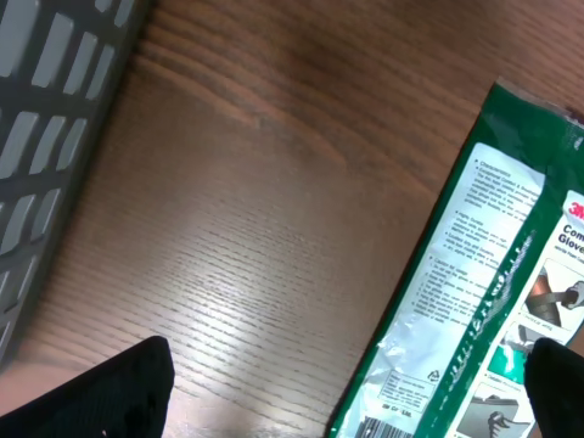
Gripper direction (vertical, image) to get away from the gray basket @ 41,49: down.
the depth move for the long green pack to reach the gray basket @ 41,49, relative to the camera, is closer
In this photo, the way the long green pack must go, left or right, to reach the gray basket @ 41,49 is left.
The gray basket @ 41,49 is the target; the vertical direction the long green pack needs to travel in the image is up.
